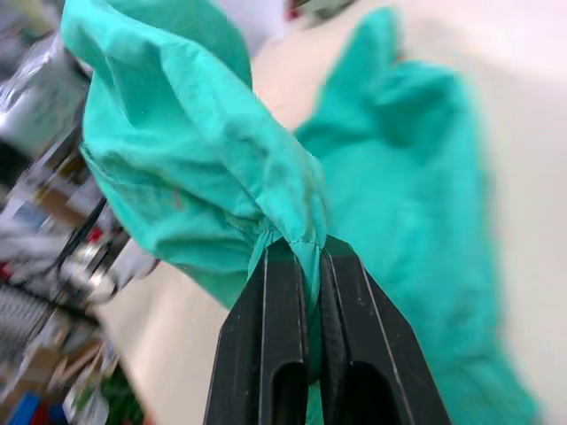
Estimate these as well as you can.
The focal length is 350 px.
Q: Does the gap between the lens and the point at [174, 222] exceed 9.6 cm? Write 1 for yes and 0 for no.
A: 1
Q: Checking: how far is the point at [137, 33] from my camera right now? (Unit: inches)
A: The point at [137, 33] sits about 4.4 in away.
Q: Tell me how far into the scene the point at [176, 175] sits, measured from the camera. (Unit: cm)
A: About 11.8 cm.
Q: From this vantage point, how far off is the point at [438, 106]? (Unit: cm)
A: 22.9 cm.
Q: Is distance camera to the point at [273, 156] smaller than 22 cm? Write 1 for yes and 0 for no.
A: 1
